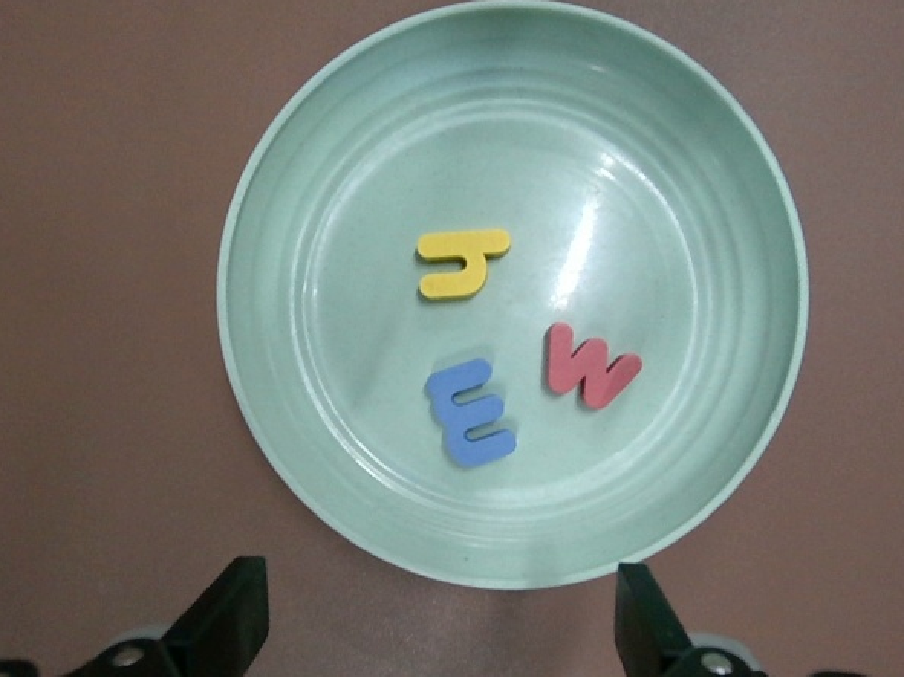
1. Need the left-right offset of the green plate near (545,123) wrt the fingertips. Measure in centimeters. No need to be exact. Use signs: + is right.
+3
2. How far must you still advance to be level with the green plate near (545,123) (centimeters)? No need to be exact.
7
